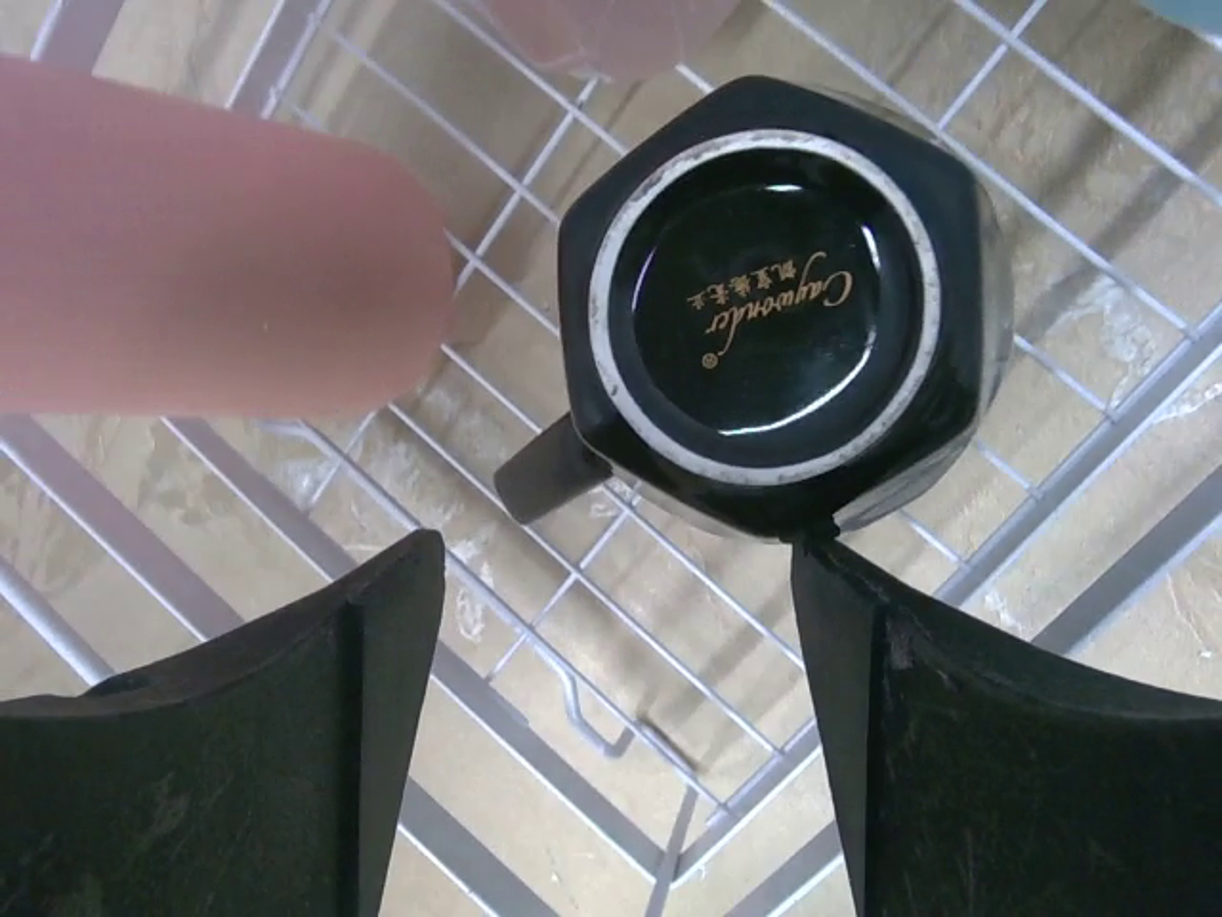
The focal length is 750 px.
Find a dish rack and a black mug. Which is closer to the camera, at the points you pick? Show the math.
Dish rack: at (1173, 381), depth: about 17.9 cm
Black mug: at (787, 300), depth: about 10.6 cm
Depths: 10.6 < 17.9
Answer: black mug
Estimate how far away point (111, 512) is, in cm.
20.1
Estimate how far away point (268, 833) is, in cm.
7.7
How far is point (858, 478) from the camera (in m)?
0.107
